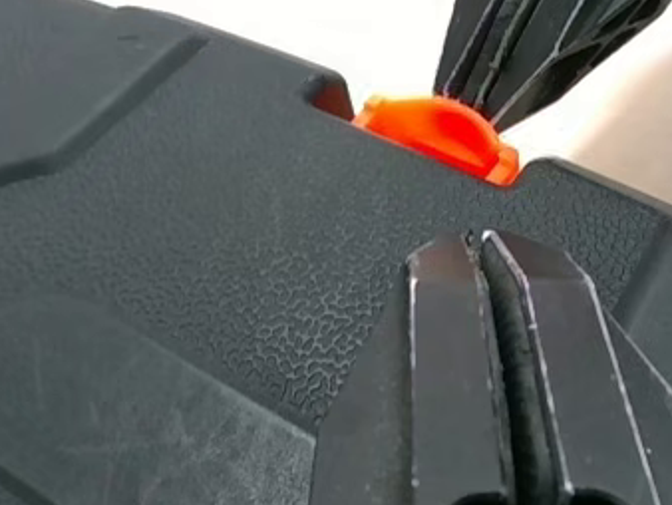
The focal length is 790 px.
Tell me which of point (88, 142) and point (494, 333) is more distant from the lens.
Answer: point (88, 142)
Does point (653, 168) appear deeper in the image than point (456, 348)?
Answer: yep
From where this photo was taken, how far away is point (498, 40), in cm?
Answer: 13.4 cm
Where along the depth axis is point (370, 191), counting from the camera, in cm?
Answer: 11.8 cm
